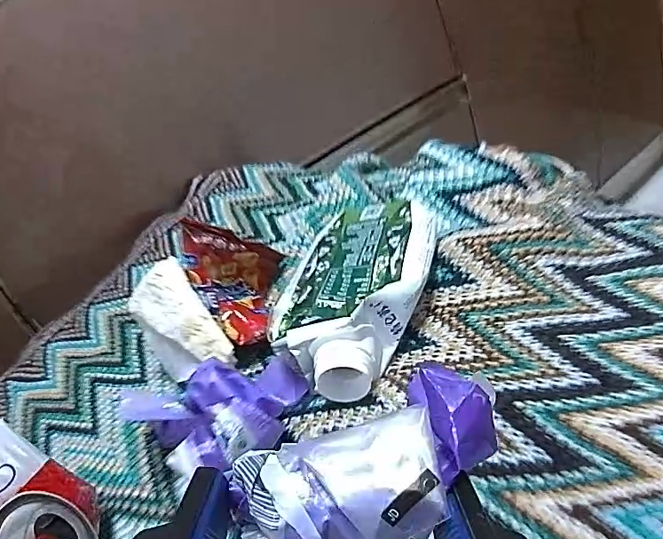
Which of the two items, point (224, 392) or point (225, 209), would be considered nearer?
point (224, 392)

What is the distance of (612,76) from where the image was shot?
84.9 centimetres

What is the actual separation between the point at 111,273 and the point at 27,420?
0.157 m

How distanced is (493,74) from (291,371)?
58.6cm

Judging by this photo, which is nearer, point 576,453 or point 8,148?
point 576,453

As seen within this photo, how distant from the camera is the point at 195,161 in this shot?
507 mm

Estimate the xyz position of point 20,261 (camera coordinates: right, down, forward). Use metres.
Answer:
(-0.279, -0.015, 0.438)

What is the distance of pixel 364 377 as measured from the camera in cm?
23.1

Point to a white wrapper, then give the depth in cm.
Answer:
(176, 305), 27.8 cm

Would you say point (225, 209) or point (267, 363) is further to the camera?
point (225, 209)

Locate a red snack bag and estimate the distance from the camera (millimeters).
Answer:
[230, 281], 306 millimeters

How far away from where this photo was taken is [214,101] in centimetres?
49.7

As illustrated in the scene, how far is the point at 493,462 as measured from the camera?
194 millimetres

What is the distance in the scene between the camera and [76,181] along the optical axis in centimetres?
44.7

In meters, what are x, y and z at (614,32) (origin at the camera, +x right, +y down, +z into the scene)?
(0.493, -0.436, 0.812)

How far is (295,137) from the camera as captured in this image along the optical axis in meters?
0.560

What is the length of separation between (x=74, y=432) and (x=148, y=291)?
10.6 centimetres

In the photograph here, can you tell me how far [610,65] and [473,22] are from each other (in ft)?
1.209

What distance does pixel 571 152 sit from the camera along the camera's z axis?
848 millimetres
